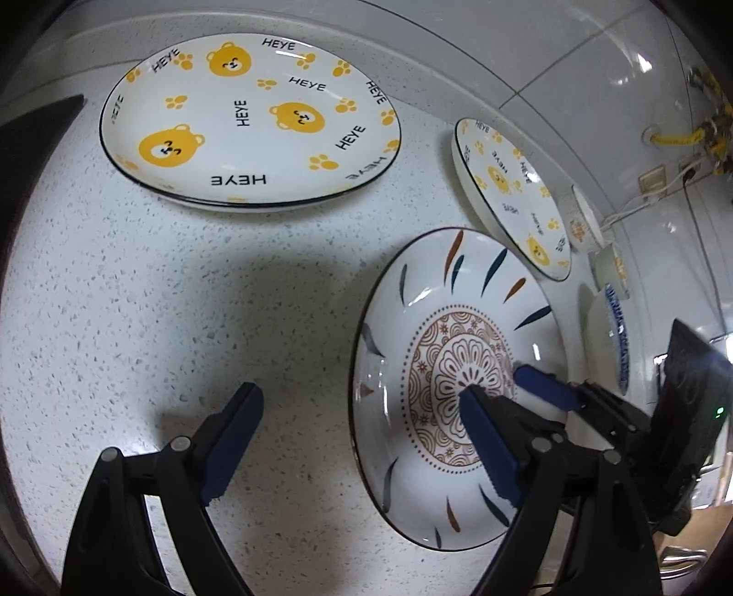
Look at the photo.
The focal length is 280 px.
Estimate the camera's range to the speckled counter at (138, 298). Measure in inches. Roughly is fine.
4 inches.

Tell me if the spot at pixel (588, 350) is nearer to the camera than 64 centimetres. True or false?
True.

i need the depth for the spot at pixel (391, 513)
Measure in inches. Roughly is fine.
4 inches.

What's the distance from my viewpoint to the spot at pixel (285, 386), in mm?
126 millimetres.

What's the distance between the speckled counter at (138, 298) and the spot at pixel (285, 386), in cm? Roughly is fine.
8 centimetres.

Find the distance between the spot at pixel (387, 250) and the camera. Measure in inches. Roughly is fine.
7 inches.

